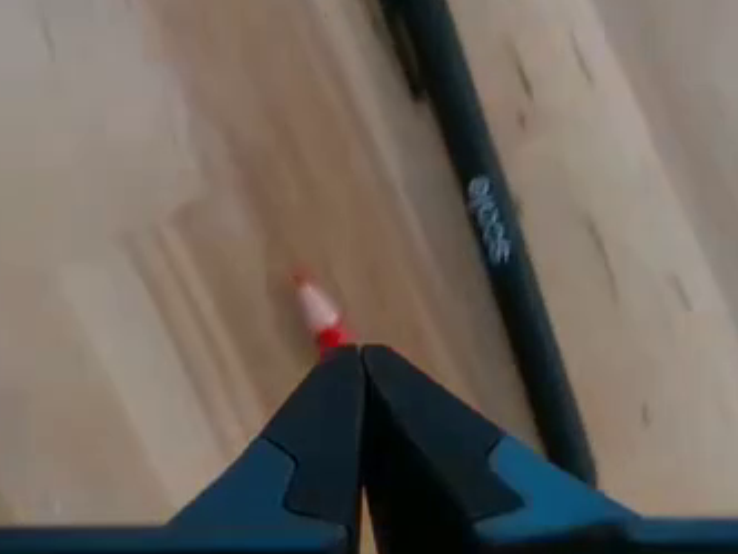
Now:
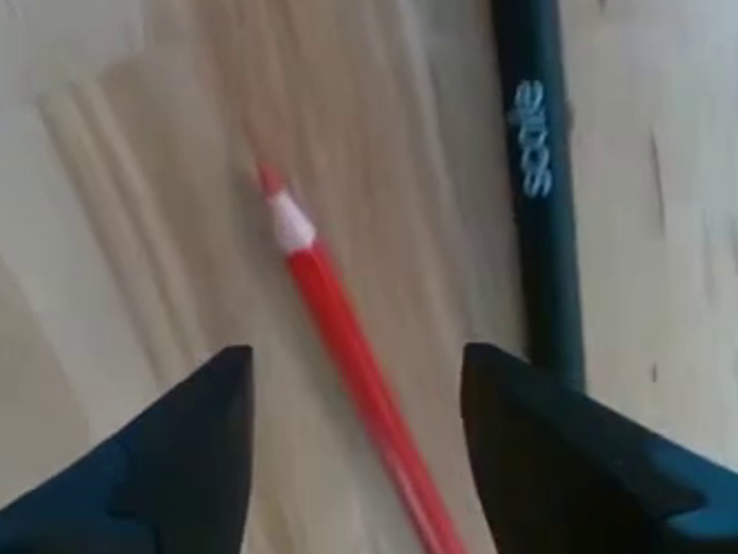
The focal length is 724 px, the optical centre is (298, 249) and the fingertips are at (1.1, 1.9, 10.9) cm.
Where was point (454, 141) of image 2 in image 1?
[433, 232]
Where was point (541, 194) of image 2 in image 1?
[504, 259]
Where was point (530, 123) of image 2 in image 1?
[484, 207]
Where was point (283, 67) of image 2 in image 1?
[300, 194]
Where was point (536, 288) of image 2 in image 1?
[519, 337]
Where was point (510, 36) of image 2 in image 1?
[458, 149]
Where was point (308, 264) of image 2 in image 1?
[334, 339]
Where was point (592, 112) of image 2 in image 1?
[532, 198]
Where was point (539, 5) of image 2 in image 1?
[473, 126]
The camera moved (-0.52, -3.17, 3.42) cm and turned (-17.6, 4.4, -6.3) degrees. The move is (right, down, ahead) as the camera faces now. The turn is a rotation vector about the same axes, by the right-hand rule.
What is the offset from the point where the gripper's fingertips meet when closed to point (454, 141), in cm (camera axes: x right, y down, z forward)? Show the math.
Same point in image 1: (433, 232)
Lens distortion: small
Corrected for the turn = (433, 232) rotated by (17.6, -4.4, 6.3) degrees = (395, 15)
Parallax in y = 15 − 141 = -126 px
Pixels from centre = 15 − 249 = -234 px
Depth = (focal length × move down − pixels from centre × move ahead) ÷ parallax = (724 × (-3.17) − (-234) × 3.42) ÷ (-126) = (-2295.08 − (-800.28)) ÷ (-126) = -1494.8 ÷ (-126) = 11.9 cm
Right of the camera = (x − centre x) × depth ÷ focal length = (454 − 298) × 11.9 ÷ 724 = 2.6 cm
Down from the camera = (y − centre y) × depth ÷ focal length = (141 − 249) × 11.9 ÷ 724 = -1.8 cm
From the fingertips = (right, down, depth) − fingertips = (2.6, -1.8, 11.9) − (1.1, 1.9, 10.9) = (1.5, -3.7, 1.0) cm
Between the fingers? no
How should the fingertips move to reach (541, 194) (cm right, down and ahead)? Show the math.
Same point in image 1: (504, 259)
Lens distortion: small
Corrected for the turn = (504, 259) rotated by (17.6, -4.4, 6.3) degrees = (462, 53)
Parallax in y = 53 − 194 = -141 px
Pixels from centre = 53 − 249 = -196 px
Depth = (focal length × move down − pixels from centre × move ahead) ÷ parallax = (724 × (-3.17) − (-196) × 3.42) ÷ (-141) = (-2295.08 − (-670.32)) ÷ (-141) = -1624.76 ÷ (-141) = 11.5 cm
Right of the camera = (x − centre x) × depth ÷ focal length = (541 − 298) × 11.5 ÷ 724 = 3.9 cm
Down from the camera = (y − centre y) × depth ÷ focal length = (194 − 249) × 11.5 ÷ 724 = -0.9 cm
From the fingertips = (right, down, depth) − fingertips = (3.9, -0.9, 11.5) − (1.1, 1.9, 10.9) = (2.8, -2.8, 0.6) cm
Between the fingers? no
